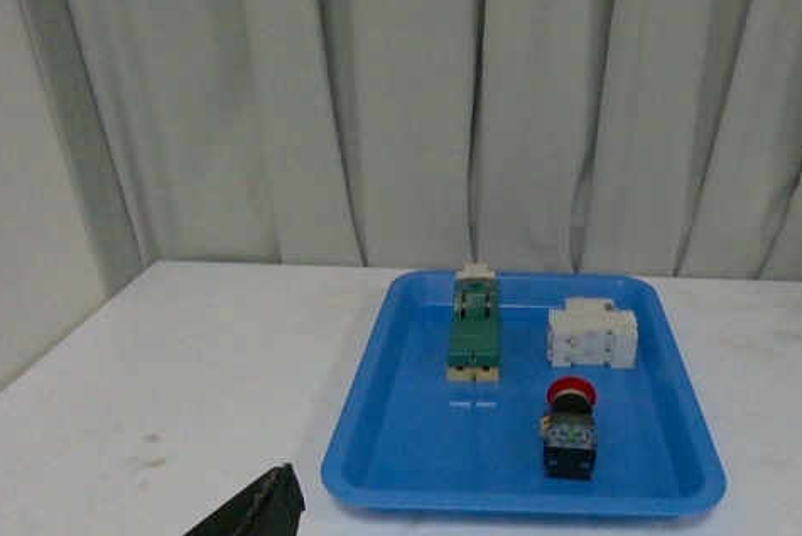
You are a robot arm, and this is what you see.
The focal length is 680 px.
What's the lateral misalignment of the blue tray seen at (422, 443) relative to the jaws? In millimeters, please. Just the number. Positive means left. -> 68
Along the gripper's pointing direction, how far is the fingertip plane from the blue tray? In millimeters, please. Just the number. -> 318
